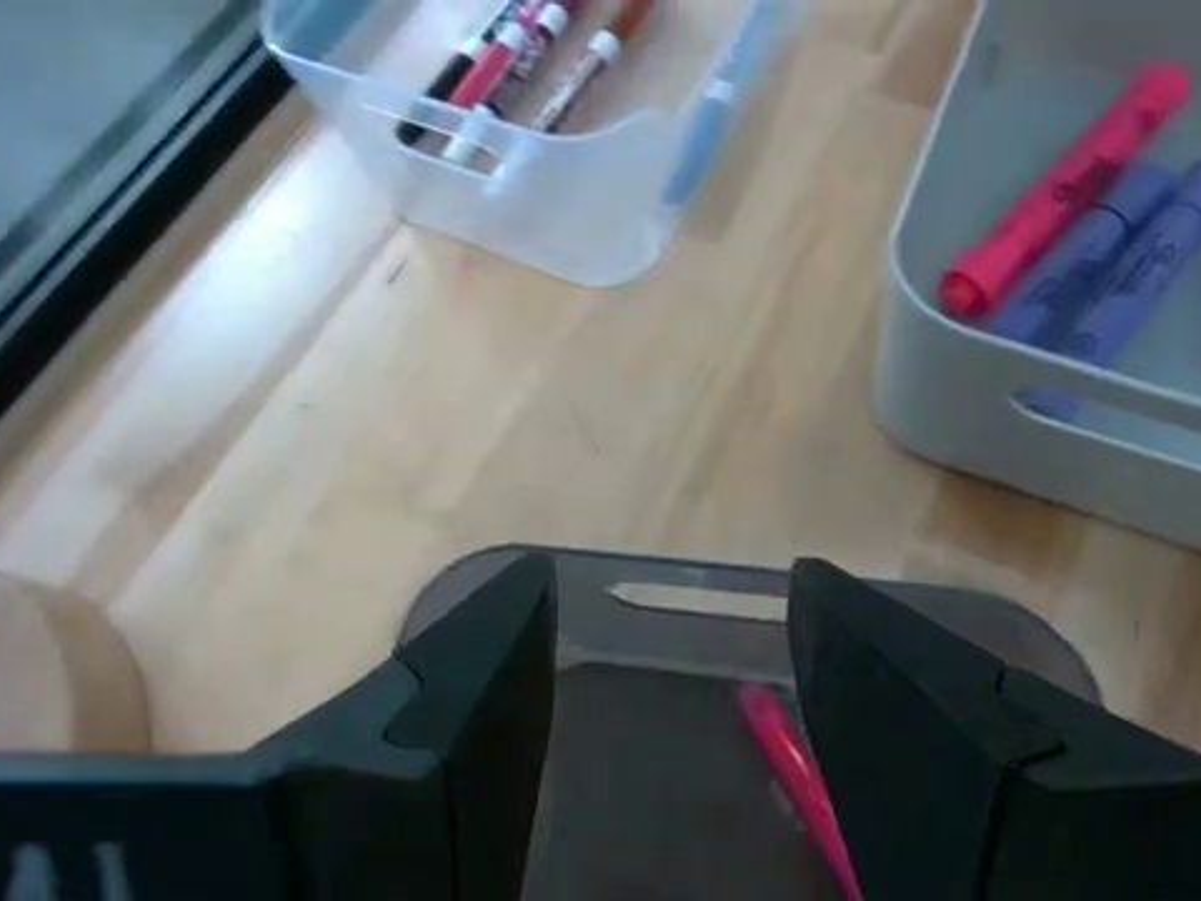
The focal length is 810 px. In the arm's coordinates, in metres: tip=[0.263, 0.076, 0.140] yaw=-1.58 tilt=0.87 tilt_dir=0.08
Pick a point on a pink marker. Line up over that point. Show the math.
Pink marker: pixel (794, 777)
Where the gripper would land: (702, 769)
Gap right in the picture ~ 0.025 m
Gap up in the picture ~ -0.004 m
Picture right, in the arm's axes = (cos(yaw), sin(yaw)) = (cos(-1.58), sin(-1.58)) = (-0.009, -1.000)
Picture up, in the arm's axes = (-sin(yaw), cos(yaw)) = (1.000, -0.009)
Move = gap right * picture right + gap up * picture up = 0.025 * (-0.009, -1.000) + (-0.004) * (1.000, -0.009) = (-0.004, -0.025) m
Target = tip + move = (0.263, 0.076) + (-0.004, -0.025) = (0.259, 0.051) m
Length of the move = sqrt((-0.004)**2 + (-0.025)**2) = 0.025 m
Already lined up (within 0.02 m)? 0.025 >= 0.02, so no
